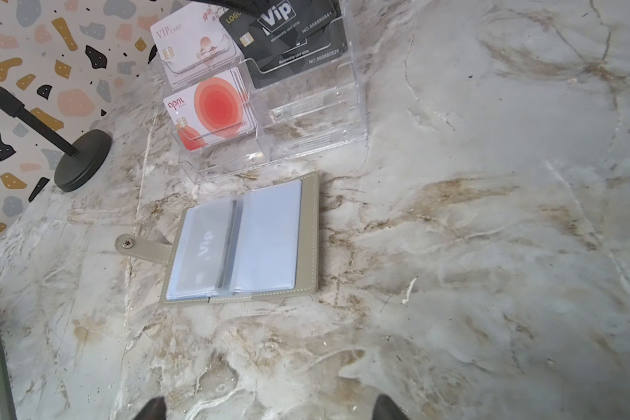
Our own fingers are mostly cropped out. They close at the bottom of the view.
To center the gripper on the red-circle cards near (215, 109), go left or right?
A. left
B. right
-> A
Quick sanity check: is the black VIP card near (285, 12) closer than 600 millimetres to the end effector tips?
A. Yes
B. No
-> A
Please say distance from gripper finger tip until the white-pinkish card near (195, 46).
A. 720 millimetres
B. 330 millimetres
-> B
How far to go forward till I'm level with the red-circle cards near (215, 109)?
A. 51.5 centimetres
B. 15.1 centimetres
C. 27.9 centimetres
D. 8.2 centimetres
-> C
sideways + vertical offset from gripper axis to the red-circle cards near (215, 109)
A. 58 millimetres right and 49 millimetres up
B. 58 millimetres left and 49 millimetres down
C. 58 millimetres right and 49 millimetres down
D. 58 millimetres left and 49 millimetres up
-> D
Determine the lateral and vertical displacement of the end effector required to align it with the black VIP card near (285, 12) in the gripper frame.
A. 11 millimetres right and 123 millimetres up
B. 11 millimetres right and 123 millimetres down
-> A
